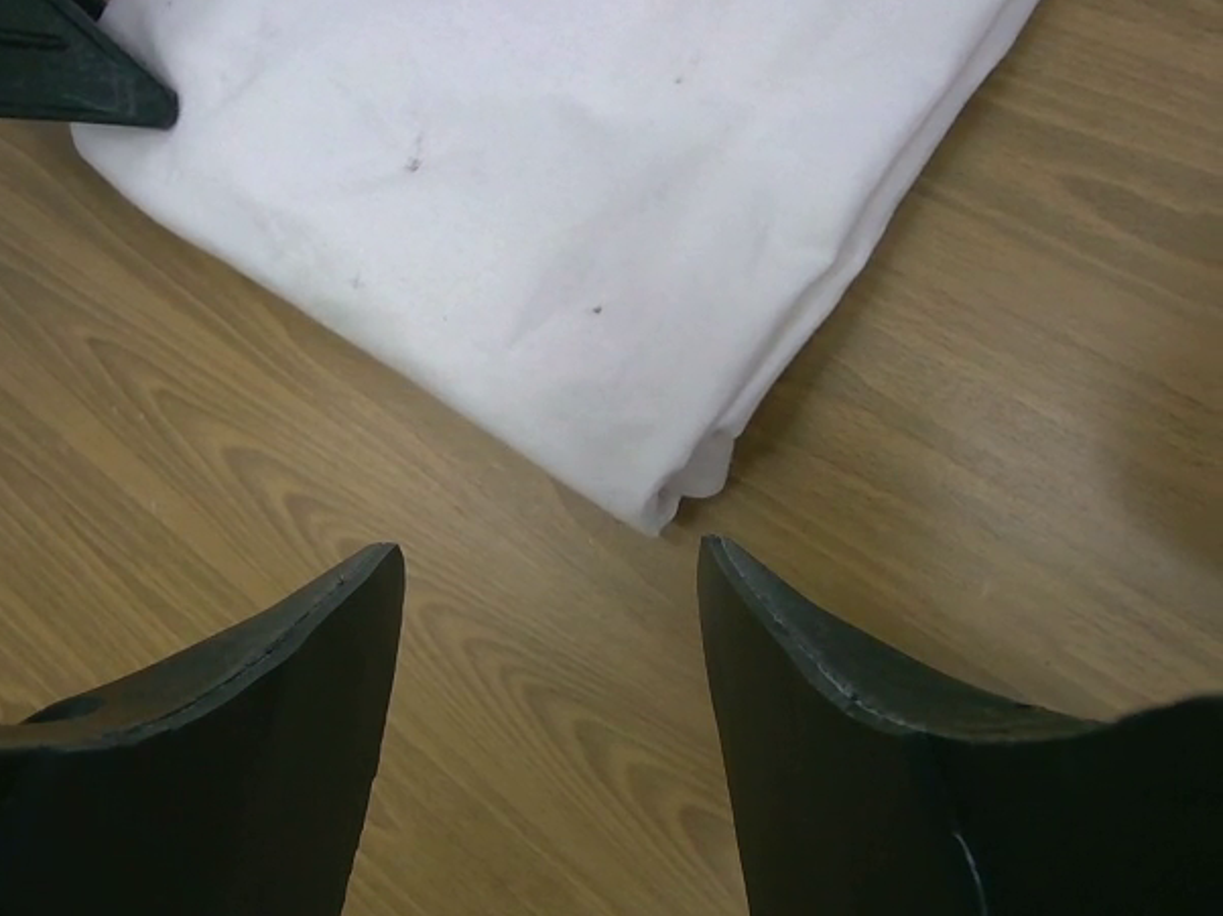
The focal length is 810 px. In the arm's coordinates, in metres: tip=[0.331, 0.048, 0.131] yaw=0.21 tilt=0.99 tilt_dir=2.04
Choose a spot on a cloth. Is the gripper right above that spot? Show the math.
Cloth: at (580, 189)
Where the gripper would land: (684, 536)
Offset right in the image ~ -0.020 m
Offset up in the image ~ 0.099 m
Image right, in the arm's axes = (cos(yaw), sin(yaw)) = (cos(0.21), sin(0.21)) = (0.978, 0.208)
Image up, in the arm's axes = (-sin(yaw), cos(yaw)) = (-0.208, 0.978)
Move = offset right * image right + offset up * image up = -0.020 * (0.978, 0.208) + 0.099 * (-0.208, 0.978) = (-0.040, 0.093) m
Goal = tip + move = (0.331, 0.048) + (-0.040, 0.093) = (0.291, 0.141) m
Length of the move = sqrt((-0.040)**2 + 0.093**2) = 0.101 m
Lined up (within 0.02 m)? 0.101 >= 0.02, so no
